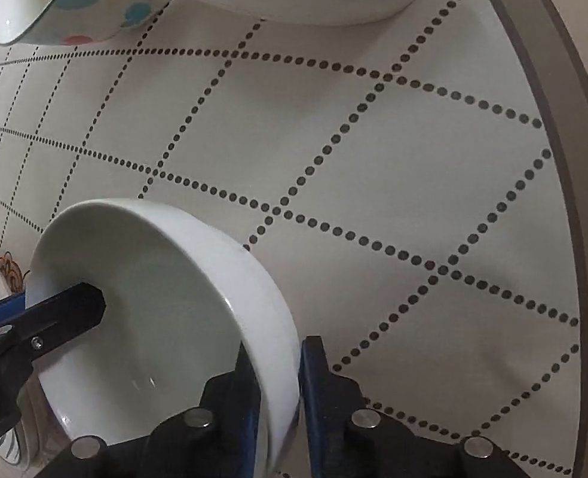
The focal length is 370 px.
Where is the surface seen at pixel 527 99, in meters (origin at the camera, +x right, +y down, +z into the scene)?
(0.078, -0.047, 0.098)

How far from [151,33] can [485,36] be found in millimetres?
149

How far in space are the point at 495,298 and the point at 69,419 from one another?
175 millimetres

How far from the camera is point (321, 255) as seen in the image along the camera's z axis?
0.131 meters

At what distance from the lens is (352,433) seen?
0.072 m

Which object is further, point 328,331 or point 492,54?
point 328,331

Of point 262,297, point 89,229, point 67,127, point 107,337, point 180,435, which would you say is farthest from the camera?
point 67,127

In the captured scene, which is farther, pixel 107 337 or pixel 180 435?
pixel 107 337

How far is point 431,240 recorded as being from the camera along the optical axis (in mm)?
116

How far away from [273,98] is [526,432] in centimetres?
16.0

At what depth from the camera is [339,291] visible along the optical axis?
130 millimetres

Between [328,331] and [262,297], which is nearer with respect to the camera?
[262,297]

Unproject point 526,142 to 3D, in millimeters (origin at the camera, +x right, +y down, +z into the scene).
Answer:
(76, -32, 101)

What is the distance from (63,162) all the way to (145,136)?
0.240ft

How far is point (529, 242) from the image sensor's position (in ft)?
0.338

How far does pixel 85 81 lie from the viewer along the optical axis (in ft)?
0.570

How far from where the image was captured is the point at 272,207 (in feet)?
0.448

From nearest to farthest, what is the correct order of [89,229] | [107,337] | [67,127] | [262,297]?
[262,297] < [89,229] < [107,337] < [67,127]

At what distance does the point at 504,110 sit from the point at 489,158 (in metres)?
0.018

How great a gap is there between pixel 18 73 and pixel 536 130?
1.080 feet

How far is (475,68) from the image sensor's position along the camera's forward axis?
10.4cm

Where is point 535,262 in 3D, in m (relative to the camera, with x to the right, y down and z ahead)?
(0.080, 0.007, 0.103)

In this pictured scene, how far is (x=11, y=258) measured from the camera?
0.735 feet
